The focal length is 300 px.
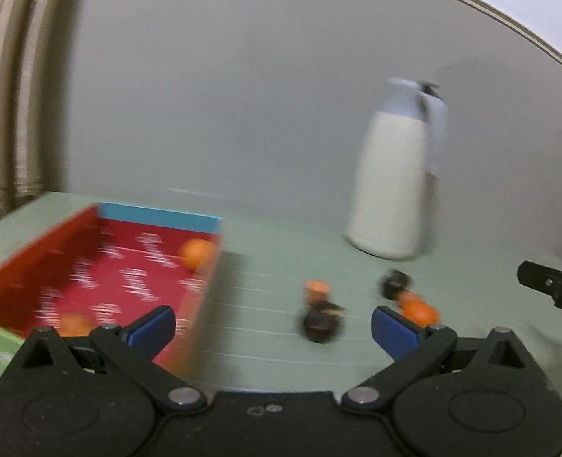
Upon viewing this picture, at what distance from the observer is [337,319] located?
248 millimetres

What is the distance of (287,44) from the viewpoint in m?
0.471

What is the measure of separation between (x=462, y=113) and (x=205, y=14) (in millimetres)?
532

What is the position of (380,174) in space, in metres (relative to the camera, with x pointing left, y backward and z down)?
(-0.140, -0.405, -0.076)

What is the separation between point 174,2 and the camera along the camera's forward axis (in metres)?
0.435

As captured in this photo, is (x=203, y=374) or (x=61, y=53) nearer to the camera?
(x=203, y=374)

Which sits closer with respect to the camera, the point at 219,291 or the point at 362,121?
the point at 219,291

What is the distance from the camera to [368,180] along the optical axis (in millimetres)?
422

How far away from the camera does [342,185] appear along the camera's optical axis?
1.817 ft

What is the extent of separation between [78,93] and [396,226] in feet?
2.154

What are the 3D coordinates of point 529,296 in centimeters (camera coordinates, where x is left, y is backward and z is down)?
(-40.6, -36.2, 10.7)

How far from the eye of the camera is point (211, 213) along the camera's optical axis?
52.4 cm

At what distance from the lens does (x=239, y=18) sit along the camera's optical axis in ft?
1.484

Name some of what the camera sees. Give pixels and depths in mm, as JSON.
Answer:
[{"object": "orange", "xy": [419, 311], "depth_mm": 250}, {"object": "dark fruit", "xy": [320, 321], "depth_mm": 245}, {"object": "jug", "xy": [394, 181], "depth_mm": 395}]

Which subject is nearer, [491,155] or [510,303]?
[510,303]

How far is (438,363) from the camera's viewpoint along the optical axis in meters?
0.074

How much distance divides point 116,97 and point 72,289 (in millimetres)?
421

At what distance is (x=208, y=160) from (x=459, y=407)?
1.793ft
